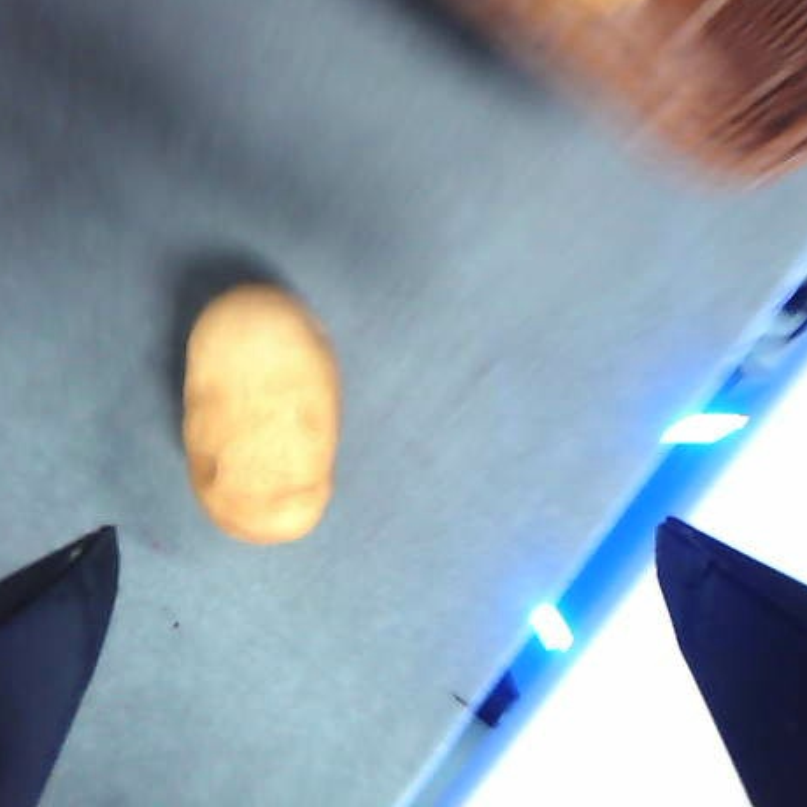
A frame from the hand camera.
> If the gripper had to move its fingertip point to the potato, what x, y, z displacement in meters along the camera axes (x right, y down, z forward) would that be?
[-0.048, -0.017, 0.158]
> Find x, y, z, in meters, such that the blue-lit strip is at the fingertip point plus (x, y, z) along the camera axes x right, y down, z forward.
[0.113, 0.036, 0.226]
